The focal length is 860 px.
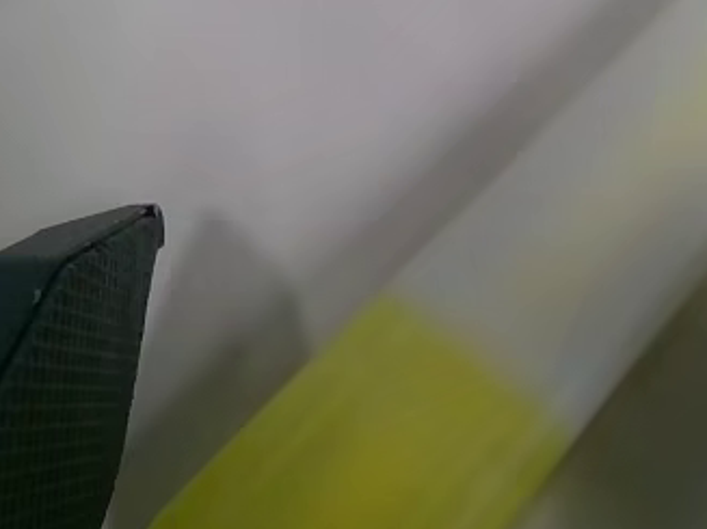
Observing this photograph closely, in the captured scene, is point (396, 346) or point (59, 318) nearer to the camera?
point (59, 318)

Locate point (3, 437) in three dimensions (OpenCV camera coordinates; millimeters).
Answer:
(-25, 12, 63)

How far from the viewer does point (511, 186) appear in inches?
4.31

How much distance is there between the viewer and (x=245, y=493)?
0.08 meters

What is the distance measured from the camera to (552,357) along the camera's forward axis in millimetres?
95

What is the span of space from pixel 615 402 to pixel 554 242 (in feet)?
0.08

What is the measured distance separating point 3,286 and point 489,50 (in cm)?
9.5

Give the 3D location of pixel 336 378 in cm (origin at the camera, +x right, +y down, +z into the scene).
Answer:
(-0.2, 1.2, 9.3)

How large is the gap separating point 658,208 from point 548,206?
0.01 m

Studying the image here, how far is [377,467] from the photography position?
0.291 ft

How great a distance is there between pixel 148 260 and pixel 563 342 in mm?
48

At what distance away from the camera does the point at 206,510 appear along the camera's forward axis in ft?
0.27

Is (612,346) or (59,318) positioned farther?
(612,346)

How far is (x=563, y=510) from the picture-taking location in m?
0.10

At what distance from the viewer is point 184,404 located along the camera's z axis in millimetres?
111

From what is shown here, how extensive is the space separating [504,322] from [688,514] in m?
0.03

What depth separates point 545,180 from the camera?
0.354 ft

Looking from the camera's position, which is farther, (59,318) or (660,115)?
(660,115)

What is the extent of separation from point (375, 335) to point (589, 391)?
0.080ft

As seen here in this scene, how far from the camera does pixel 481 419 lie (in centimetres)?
9.2

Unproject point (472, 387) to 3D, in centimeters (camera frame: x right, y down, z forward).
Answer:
(1.3, 1.3, 9.3)
